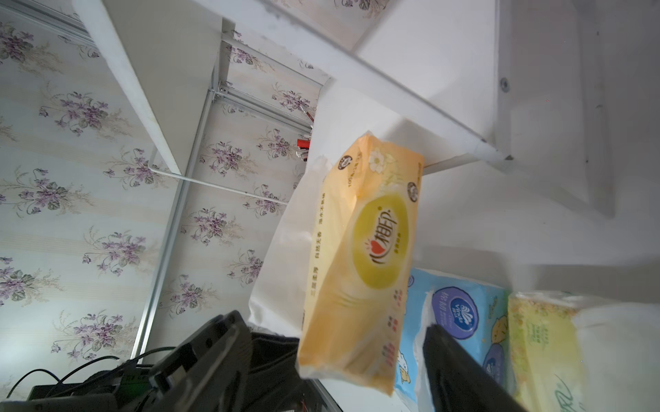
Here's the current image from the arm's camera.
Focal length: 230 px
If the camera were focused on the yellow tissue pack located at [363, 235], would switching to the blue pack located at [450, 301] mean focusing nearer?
no
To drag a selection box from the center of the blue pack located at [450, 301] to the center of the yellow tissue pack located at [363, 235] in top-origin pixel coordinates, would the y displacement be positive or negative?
negative
